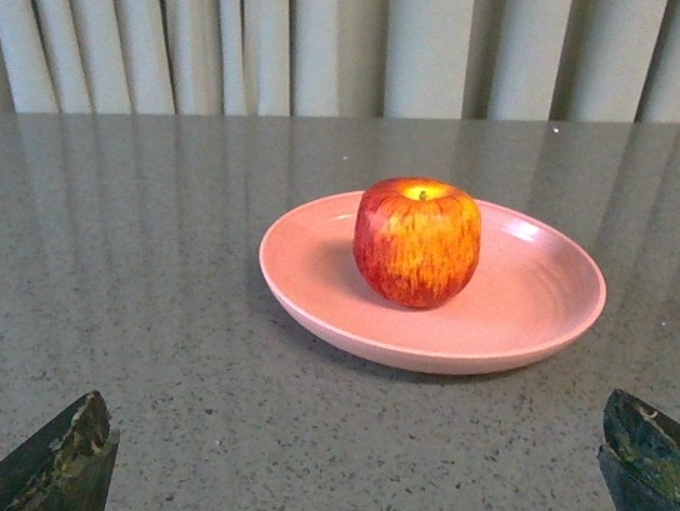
(1) camera to the apple at (418,242) distance pls
Answer in centimetres. Answer in a sentence.
Solution: That's 30.5 cm.
(2) What's the extra depth of the spot at pixel (277,270) beyond the spot at pixel (353,501)? Answer in centimetres. Answer in a sentence.
Solution: It's 11.3 cm deeper.
(3) Tell me whether the plate at (529,319) is closer to the camera than the spot at pixel (228,92). Return a boolean.
Solution: true
(4) I'd like the distance from the camera to the spot at pixel (516,71). Answer in centimetres. Answer in a sentence.
Solution: It's about 72.5 cm away.
